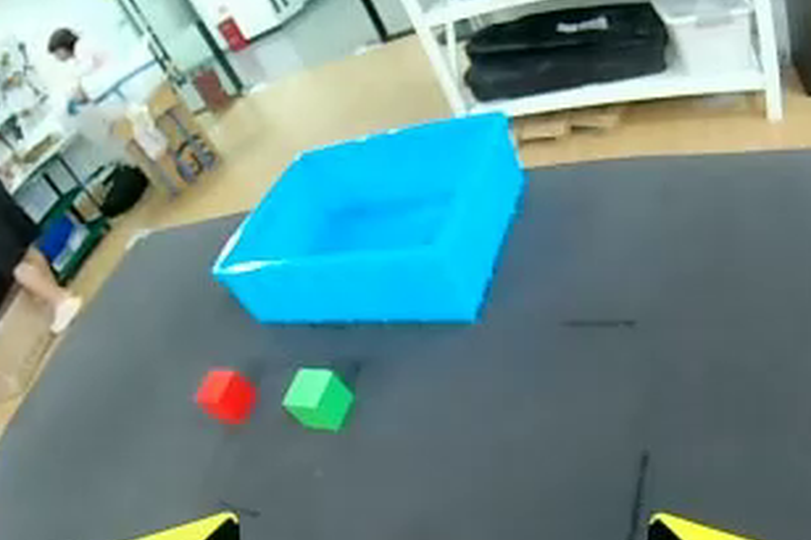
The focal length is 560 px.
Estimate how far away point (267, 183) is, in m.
2.46
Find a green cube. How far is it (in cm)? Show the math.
Position in the image: (317, 401)
Endpoints: (291, 384), (348, 413)
Apparent size = sqrt((348 - 291)^2 + (413 - 384)^2) = 64 px
Actual size ≈ 4.4 cm
Depth = focal length * actual size / apparent size = 560 * 4.4 / 64 = 38.5 cm
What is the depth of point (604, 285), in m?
0.37
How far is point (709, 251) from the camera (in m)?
0.35
